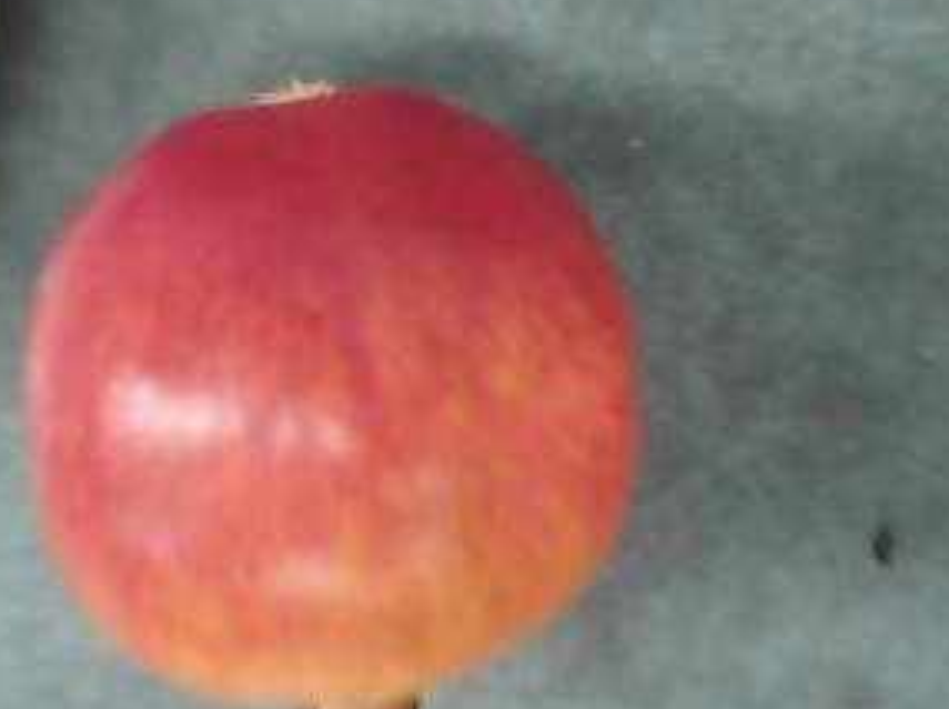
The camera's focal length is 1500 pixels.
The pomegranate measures 8 cm across.
